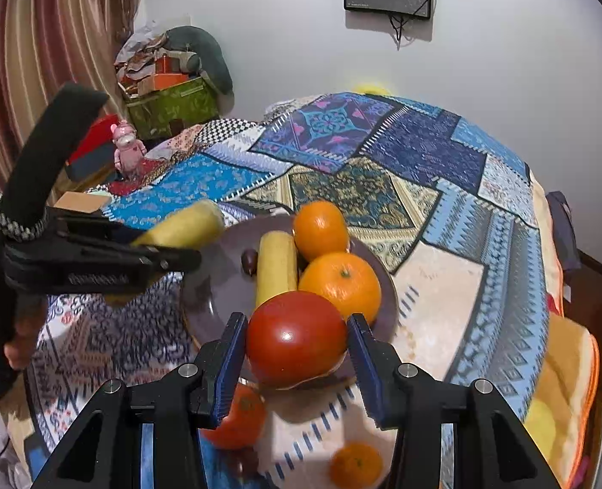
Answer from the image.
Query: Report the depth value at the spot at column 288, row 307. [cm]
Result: 11.0 cm
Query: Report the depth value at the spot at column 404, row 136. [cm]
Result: 43.9 cm
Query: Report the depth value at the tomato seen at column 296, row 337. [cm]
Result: 10.1 cm
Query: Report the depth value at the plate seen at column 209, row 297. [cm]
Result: 21.9 cm
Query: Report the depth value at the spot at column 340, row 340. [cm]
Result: 10.9 cm
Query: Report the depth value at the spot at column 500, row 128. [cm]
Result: 92.4 cm
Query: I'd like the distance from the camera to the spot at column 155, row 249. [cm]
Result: 15.0 cm
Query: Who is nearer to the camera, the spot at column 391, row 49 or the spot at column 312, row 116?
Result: the spot at column 312, row 116
